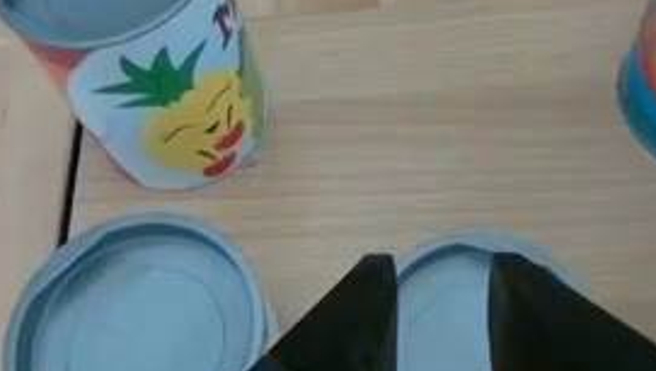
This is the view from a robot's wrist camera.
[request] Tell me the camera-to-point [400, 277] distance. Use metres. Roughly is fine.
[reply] 0.23 m
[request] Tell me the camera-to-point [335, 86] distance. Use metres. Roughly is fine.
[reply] 0.30 m
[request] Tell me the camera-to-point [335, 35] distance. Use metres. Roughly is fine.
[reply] 0.31 m
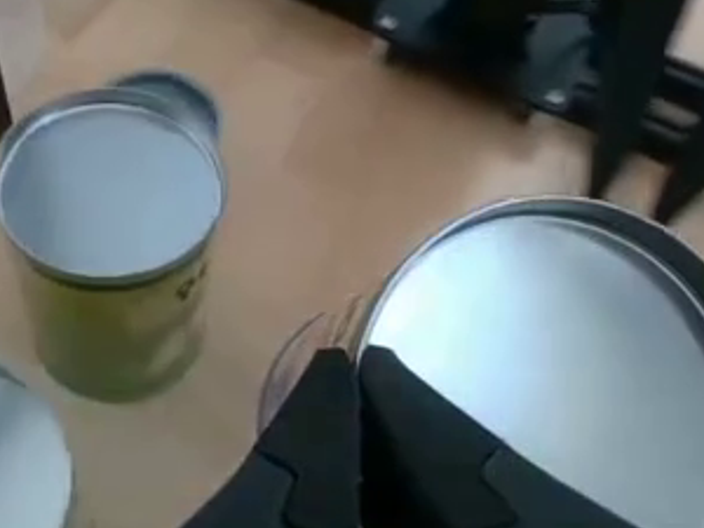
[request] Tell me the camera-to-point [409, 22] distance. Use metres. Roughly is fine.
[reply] 0.47 m
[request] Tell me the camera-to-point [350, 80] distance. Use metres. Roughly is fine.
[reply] 0.46 m
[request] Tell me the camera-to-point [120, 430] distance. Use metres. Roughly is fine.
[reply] 0.28 m
